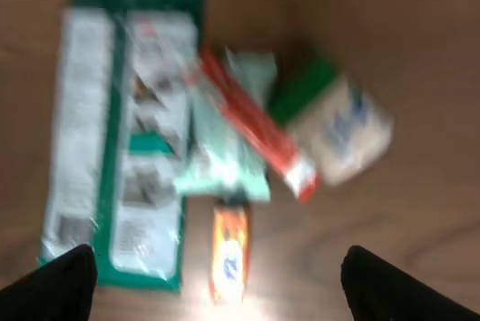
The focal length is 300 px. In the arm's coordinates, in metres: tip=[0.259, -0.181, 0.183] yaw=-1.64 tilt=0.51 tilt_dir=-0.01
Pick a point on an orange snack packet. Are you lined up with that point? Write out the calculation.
Orange snack packet: pixel (230, 212)
Spot straight below the gripper: (221, 208)
Offset right in the image ~ 0.007 m
Offset up in the image ~ -0.003 m
Image right, in the arm's axes = (cos(yaw), sin(yaw)) = (cos(-1.64), sin(-1.64)) = (-0.069, -0.998)
Image up, in the arm's axes = (-sin(yaw), cos(yaw)) = (0.998, -0.069)
Move = offset right * image right + offset up * image up = 0.007 * (-0.069, -0.998) + (-0.003) * (0.998, -0.069) = (-0.003, -0.007) m
New position = tip + move = (0.259, -0.181) + (-0.003, -0.007) = (0.256, -0.188) m
Distance to move = sqrt((-0.003)**2 + (-0.007)**2) = 0.008 m
Lined up (within 0.02 m)? 0.008 < 0.02, so yes
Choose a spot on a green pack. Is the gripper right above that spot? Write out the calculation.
Green pack: pixel (116, 208)
Spot straight below the gripper: (221, 208)
Offset right in the image ~ -0.100 m
Offset up in the image ~ -0.006 m
Image right, in the arm's axes = (cos(yaw), sin(yaw)) = (cos(-1.64), sin(-1.64)) = (-0.069, -0.998)
Image up, in the arm's axes = (-sin(yaw), cos(yaw)) = (0.998, -0.069)
Move = offset right * image right + offset up * image up = -0.100 * (-0.069, -0.998) + (-0.006) * (0.998, -0.069) = (0.001, 0.100) m
New position = tip + move = (0.259, -0.181) + (0.001, 0.100) = (0.260, -0.081) m
Distance to move = sqrt(0.001**2 + 0.100**2) = 0.100 m
Lined up (within 0.02 m)? 0.100 >= 0.02, so no
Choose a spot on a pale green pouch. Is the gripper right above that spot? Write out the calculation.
Pale green pouch: pixel (225, 167)
Spot straight below the gripper: (221, 208)
Offset right in the image ~ 0.003 m
Offset up in the image ~ 0.033 m
Image right, in the arm's axes = (cos(yaw), sin(yaw)) = (cos(-1.64), sin(-1.64)) = (-0.069, -0.998)
Image up, in the arm's axes = (-sin(yaw), cos(yaw)) = (0.998, -0.069)
Move = offset right * image right + offset up * image up = 0.003 * (-0.069, -0.998) + 0.033 * (0.998, -0.069) = (0.033, -0.005) m
New position = tip + move = (0.259, -0.181) + (0.033, -0.005) = (0.292, -0.186) m
Distance to move = sqrt(0.033**2 + (-0.005)**2) = 0.033 m
Lined up (within 0.02 m)? 0.033 >= 0.02, so no
